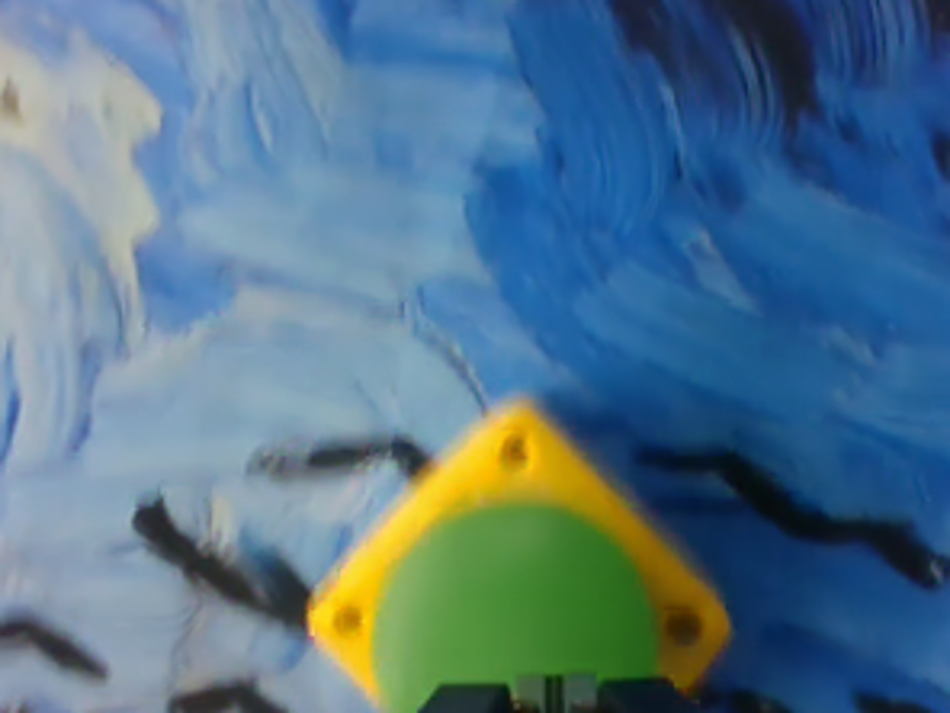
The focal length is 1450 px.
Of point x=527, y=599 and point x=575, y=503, point x=575, y=503 is lower.
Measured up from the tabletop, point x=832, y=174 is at 0.0 centimeters.
